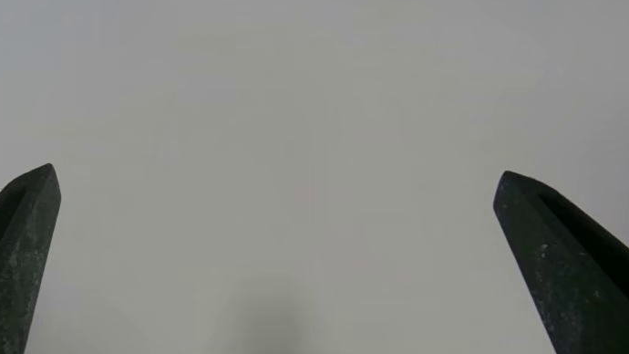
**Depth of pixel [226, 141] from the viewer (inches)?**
Around 11.6 in

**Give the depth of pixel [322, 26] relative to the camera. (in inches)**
Around 13.7 in

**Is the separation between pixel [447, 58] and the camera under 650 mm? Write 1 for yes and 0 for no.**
1

